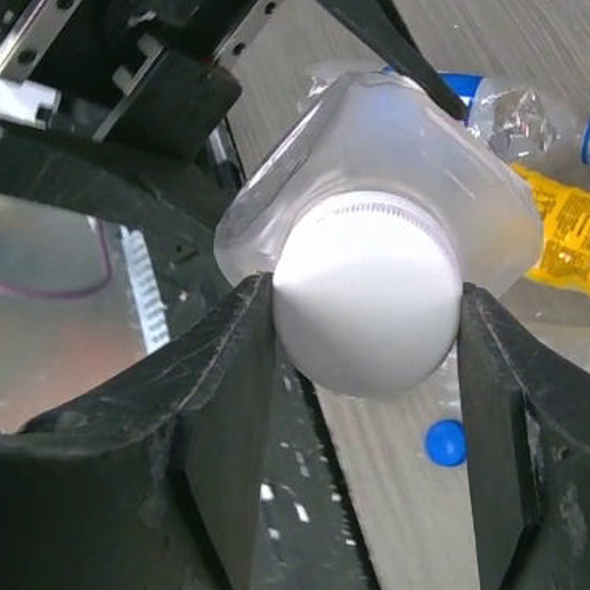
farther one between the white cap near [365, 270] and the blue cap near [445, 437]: The blue cap
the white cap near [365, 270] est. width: 37 mm
